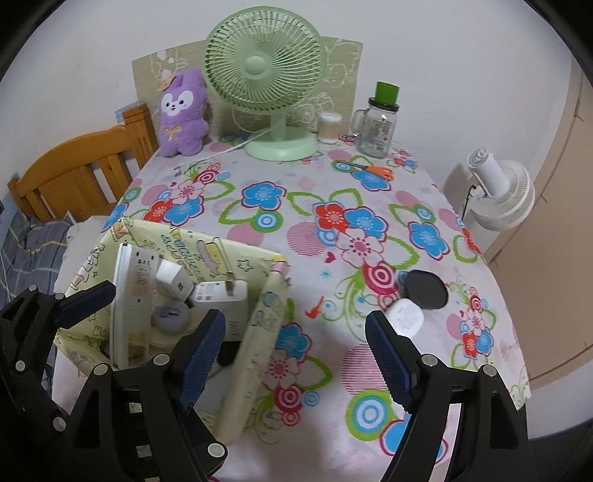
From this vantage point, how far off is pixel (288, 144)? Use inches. 18.6 in
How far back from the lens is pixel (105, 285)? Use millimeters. 120 mm
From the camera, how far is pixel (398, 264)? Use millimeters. 301 mm
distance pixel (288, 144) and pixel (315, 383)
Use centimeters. 46.6 cm
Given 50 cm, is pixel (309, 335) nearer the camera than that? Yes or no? yes
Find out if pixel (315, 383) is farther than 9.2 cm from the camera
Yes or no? yes
